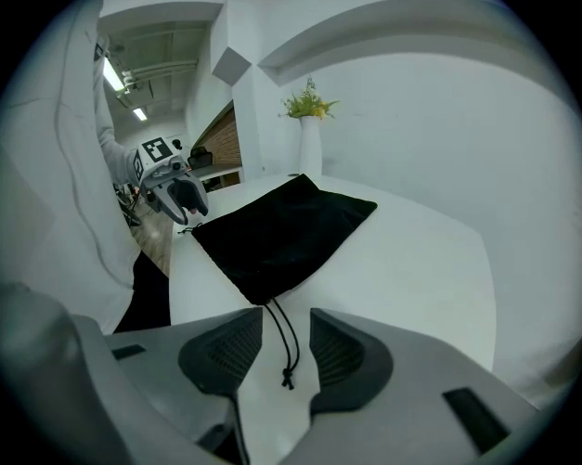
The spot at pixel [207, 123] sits 69.2 inches from the camera.
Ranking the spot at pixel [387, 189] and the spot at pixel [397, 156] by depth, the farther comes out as the spot at pixel [387, 189].
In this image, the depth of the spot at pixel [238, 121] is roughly 37.3 inches.
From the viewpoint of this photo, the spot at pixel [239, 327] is 2.8 inches away.
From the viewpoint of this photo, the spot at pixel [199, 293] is 5.9 inches away.
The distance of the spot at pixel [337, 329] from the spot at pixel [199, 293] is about 6.5 inches.
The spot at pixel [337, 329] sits 2.8 inches from the camera.
